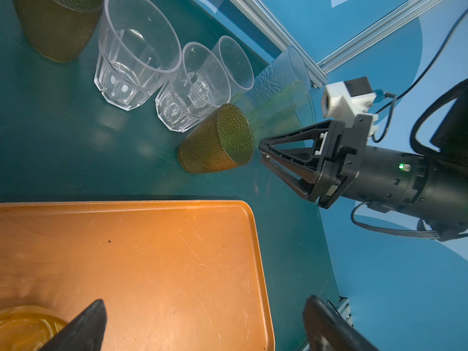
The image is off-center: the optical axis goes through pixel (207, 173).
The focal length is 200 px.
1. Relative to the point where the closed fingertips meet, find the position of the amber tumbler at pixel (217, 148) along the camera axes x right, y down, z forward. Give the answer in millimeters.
[16, -101, 143]
